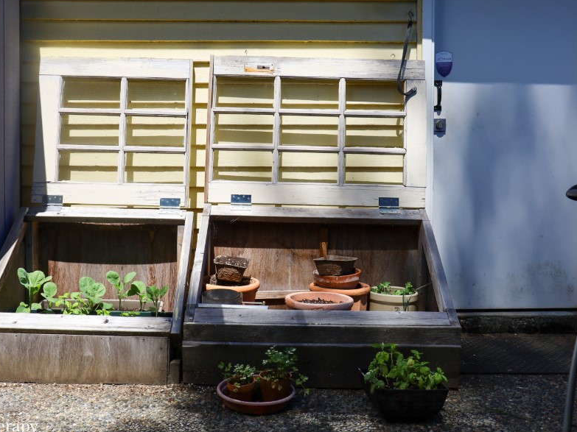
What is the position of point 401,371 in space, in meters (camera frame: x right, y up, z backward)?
(0.50, -0.69, -3.00)

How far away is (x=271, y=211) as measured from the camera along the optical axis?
4.03 metres

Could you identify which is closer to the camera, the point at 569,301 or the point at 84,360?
the point at 84,360

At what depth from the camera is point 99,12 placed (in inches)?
166

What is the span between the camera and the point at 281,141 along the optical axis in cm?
429

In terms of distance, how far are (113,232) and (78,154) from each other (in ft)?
1.81

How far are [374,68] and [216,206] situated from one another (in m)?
1.31

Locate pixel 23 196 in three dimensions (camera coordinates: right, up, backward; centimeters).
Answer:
(-169, 13, -421)

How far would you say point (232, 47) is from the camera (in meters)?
4.27

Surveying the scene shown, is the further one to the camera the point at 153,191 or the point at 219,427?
the point at 153,191

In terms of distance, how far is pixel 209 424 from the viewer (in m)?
2.93

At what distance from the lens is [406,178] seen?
4.15 metres

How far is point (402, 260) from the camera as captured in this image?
425cm

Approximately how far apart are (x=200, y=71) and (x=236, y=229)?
3.45ft

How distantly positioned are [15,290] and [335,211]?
1.97 meters

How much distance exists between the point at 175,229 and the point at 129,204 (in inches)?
13.3

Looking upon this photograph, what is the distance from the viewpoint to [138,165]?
425cm

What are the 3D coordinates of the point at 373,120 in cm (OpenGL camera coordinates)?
(54, 61, -430)

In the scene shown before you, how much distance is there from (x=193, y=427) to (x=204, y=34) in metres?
2.50

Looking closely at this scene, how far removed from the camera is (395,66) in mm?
4178
